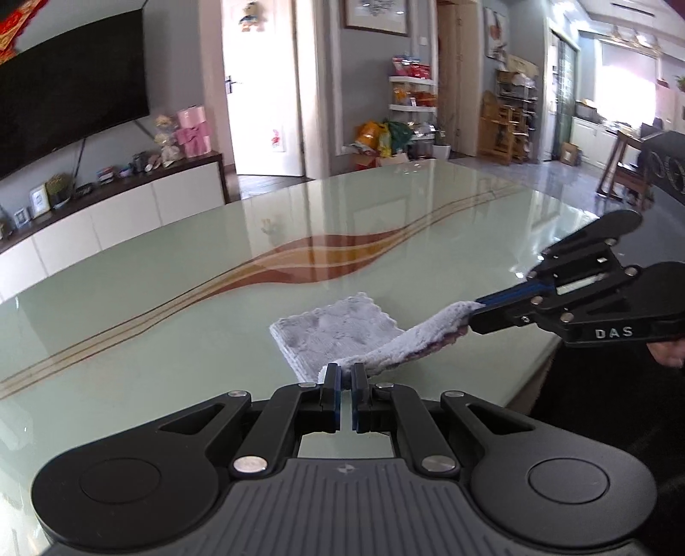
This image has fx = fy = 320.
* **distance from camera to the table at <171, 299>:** 39.1 centimetres
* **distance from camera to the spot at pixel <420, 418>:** 7.9 centimetres
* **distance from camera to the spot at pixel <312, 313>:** 33.7 centimetres
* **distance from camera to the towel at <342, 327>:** 32.3 centimetres
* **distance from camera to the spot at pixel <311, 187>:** 73.8 centimetres
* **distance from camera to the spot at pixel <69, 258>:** 122.3 centimetres
